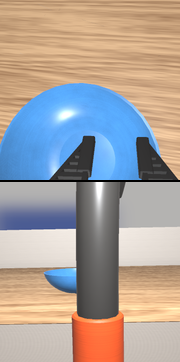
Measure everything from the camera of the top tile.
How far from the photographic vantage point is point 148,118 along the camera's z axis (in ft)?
0.854

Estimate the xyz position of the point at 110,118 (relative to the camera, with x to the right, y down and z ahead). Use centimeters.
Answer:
(2.8, 3.9, 26.2)

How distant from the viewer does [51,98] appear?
0.259m

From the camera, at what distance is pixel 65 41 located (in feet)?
1.036

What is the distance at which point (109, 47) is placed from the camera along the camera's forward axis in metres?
0.294

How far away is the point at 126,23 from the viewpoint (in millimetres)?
294

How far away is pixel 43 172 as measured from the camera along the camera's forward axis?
0.277 meters

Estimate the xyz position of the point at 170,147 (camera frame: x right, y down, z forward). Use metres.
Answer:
(0.108, 0.077, 0.246)

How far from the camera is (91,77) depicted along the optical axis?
293 mm

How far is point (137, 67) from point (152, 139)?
114 millimetres

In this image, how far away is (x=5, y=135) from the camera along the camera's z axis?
0.825 feet

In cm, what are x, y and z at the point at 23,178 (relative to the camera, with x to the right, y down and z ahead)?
(-8.6, 11.6, 26.5)

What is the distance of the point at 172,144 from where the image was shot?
24.6cm
